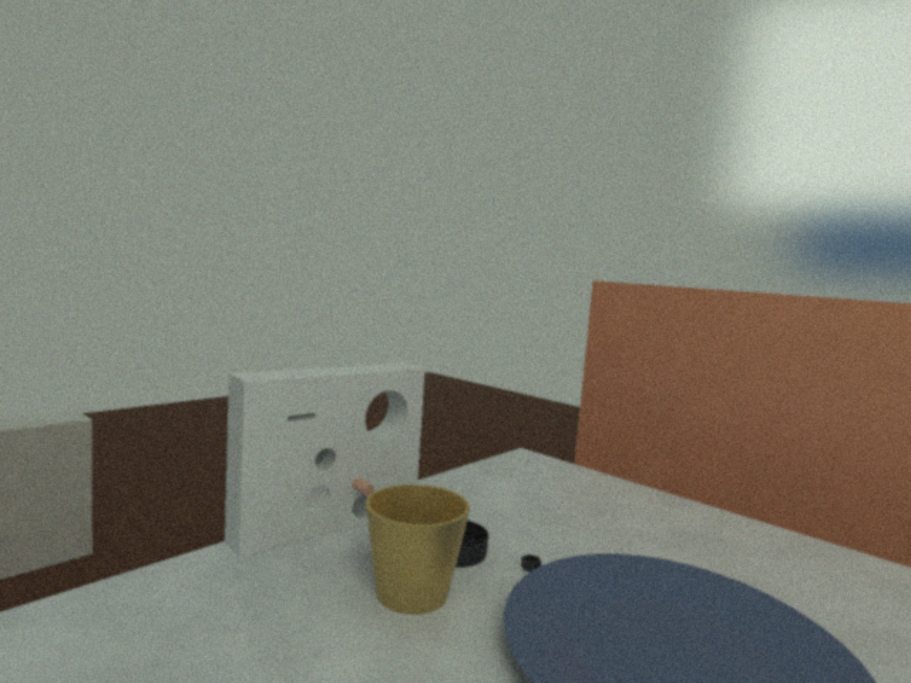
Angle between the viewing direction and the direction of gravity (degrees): 83°
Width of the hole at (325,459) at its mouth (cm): 2 centimetres
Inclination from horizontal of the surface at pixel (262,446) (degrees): 90°
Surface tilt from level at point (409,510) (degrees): 80°
